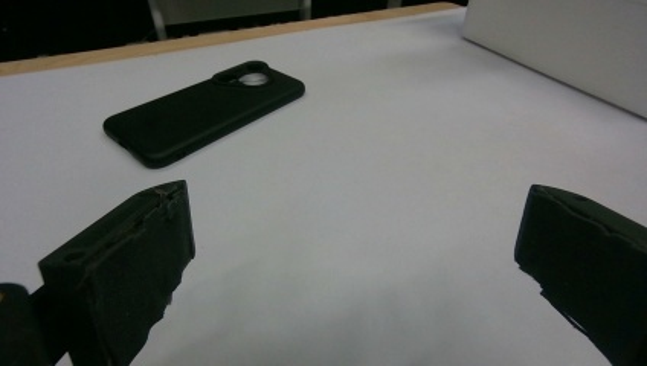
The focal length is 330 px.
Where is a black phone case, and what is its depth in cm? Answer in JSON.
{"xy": [176, 124], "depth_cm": 25.9}
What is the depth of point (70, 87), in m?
0.311
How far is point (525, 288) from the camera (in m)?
0.179
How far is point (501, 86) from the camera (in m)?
0.362
